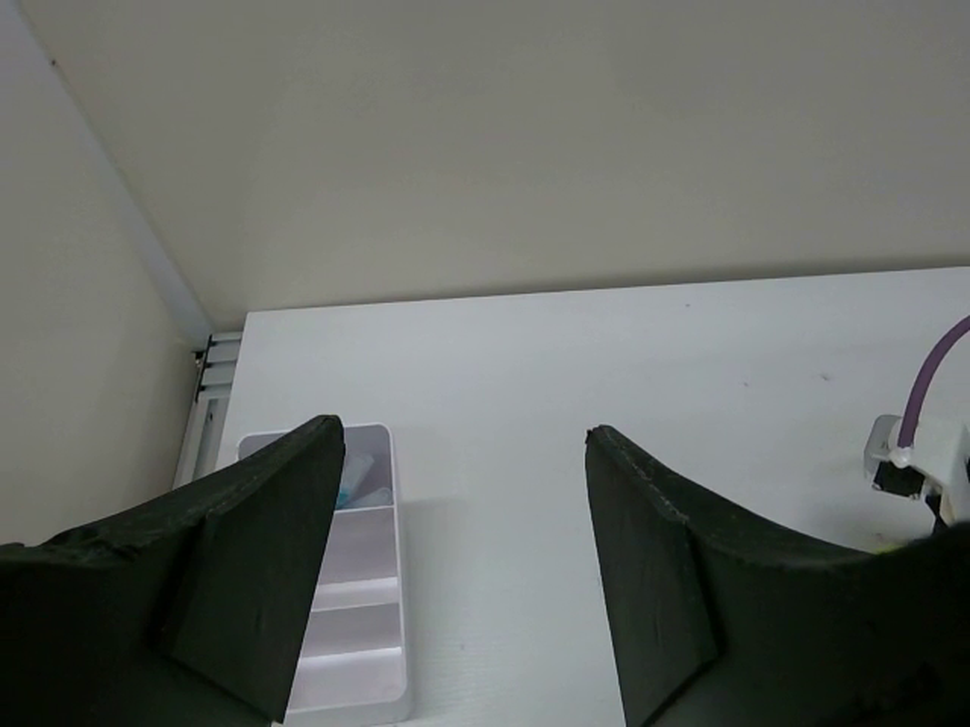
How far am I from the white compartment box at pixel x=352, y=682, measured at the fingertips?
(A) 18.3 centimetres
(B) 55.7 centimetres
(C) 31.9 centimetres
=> C
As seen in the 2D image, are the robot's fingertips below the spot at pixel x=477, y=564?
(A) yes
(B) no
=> B
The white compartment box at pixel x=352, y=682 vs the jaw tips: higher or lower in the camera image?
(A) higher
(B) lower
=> B
